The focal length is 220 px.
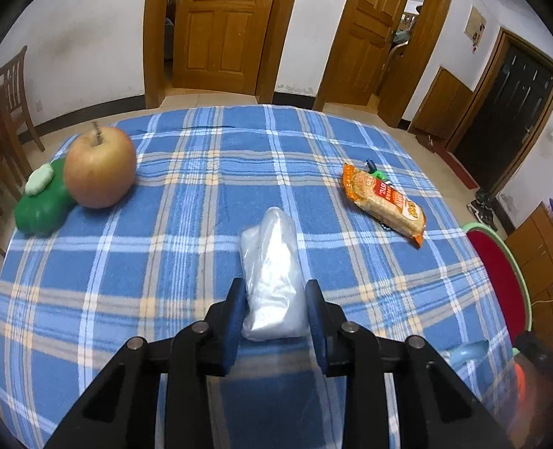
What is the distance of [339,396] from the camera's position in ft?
0.33

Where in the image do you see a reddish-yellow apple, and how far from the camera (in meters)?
(100, 168), 0.118 meters

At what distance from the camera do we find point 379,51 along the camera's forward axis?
1.56 meters

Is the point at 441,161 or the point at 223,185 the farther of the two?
the point at 441,161

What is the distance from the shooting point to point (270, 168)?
21.2cm

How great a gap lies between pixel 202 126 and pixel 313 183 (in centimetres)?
15.0

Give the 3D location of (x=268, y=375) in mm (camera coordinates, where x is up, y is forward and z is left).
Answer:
(-85, 105, 5)

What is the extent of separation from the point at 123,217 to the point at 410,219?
0.25 meters

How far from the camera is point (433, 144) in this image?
2.00m

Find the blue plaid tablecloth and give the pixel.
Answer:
(194, 213)

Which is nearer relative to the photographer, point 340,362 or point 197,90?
point 340,362

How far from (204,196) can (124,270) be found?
88 millimetres

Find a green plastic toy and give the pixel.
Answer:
[43, 202]

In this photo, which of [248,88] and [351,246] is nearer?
[351,246]

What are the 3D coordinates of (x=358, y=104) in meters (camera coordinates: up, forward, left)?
(1.332, 2.089, -0.901)

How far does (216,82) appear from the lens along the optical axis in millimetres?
1580

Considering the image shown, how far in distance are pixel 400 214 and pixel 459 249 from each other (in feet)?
0.39

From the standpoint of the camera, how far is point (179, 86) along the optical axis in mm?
1593

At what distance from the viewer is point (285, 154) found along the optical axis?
0.755 feet

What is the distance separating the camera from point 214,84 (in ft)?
5.23

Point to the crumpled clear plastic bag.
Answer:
[272, 275]
